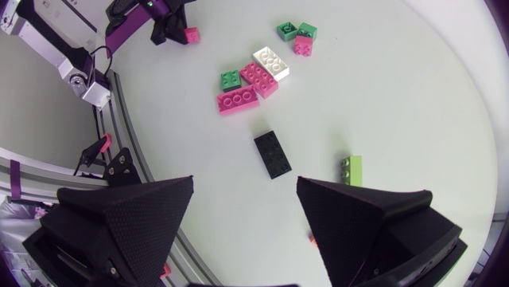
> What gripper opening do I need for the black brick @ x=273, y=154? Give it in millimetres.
Around 32 millimetres across.
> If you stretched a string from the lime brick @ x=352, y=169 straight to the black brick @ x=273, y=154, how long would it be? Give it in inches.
That's roughly 4.5 inches.
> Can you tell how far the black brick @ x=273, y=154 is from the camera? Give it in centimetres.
Approximately 25.0 centimetres.
